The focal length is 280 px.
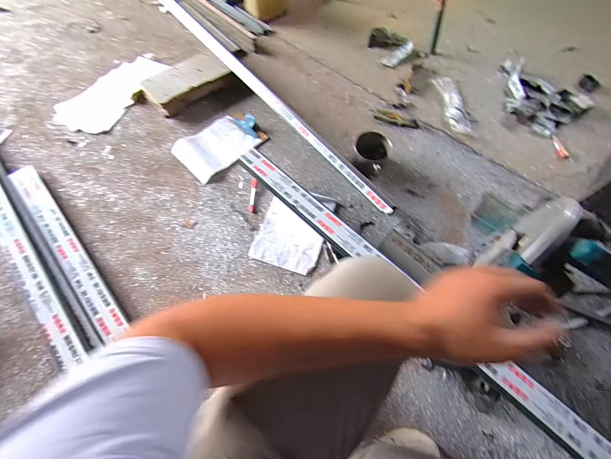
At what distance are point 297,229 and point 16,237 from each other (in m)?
0.830

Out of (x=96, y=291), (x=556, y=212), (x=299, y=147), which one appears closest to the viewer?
(x=556, y=212)

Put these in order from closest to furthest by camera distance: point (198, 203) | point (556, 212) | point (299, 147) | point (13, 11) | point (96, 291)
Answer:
point (556, 212) < point (96, 291) < point (198, 203) < point (299, 147) < point (13, 11)

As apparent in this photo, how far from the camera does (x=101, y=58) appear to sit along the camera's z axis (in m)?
1.281

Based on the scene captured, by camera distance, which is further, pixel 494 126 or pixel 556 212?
pixel 494 126

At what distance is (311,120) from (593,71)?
124.2 centimetres

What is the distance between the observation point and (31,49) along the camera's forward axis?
1291mm

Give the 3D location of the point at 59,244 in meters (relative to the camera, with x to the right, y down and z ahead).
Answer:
(-0.753, 0.046, 0.850)

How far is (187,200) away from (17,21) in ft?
4.708

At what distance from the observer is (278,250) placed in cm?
87.3

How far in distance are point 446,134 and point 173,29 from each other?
1.369 meters

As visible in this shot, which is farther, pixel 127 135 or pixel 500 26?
pixel 500 26

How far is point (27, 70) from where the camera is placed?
3.978ft

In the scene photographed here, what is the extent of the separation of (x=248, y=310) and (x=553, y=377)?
0.880m

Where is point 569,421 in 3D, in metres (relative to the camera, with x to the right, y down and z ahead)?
(0.565, 0.409, 0.592)

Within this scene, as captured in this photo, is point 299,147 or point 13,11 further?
point 13,11

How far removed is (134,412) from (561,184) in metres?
1.316

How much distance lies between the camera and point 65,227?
0.877 metres

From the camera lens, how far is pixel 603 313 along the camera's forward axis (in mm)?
754

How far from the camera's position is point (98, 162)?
3.388 feet

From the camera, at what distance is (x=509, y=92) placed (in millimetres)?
1154

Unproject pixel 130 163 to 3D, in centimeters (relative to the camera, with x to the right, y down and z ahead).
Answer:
(-65.0, -24.4, 103.0)

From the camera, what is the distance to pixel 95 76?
1.215 metres
